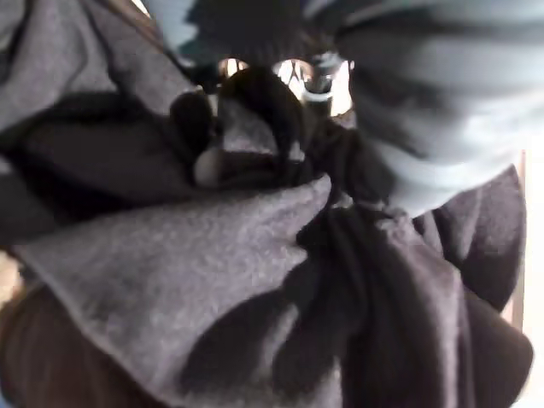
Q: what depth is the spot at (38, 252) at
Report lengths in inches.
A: Close to 2.6 in.
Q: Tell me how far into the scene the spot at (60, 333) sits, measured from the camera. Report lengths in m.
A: It's 0.076 m away.
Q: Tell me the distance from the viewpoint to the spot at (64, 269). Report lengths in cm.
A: The depth is 6.5 cm.
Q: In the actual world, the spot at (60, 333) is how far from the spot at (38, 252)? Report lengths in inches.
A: Roughly 1.1 in.
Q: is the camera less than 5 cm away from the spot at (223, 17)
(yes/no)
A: No
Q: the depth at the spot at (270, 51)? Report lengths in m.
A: 0.085 m, roughly.
